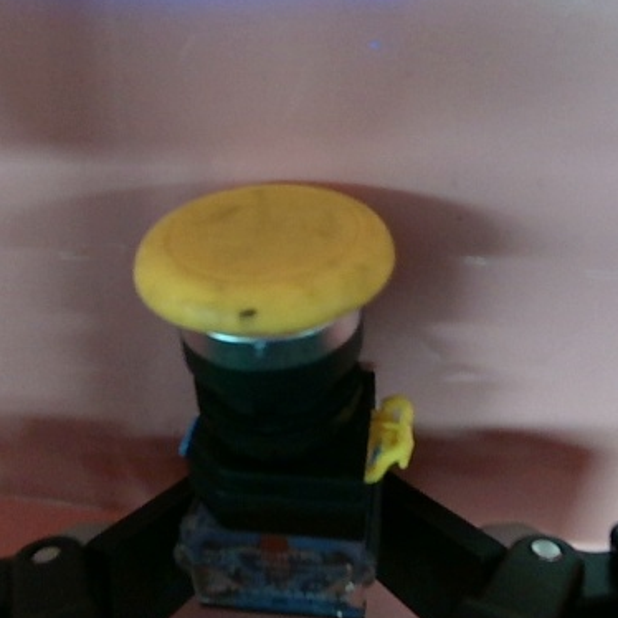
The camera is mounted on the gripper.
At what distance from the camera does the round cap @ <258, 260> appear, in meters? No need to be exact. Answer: 0.09 m.
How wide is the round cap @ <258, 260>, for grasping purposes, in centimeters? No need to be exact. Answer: Probably around 4 cm.
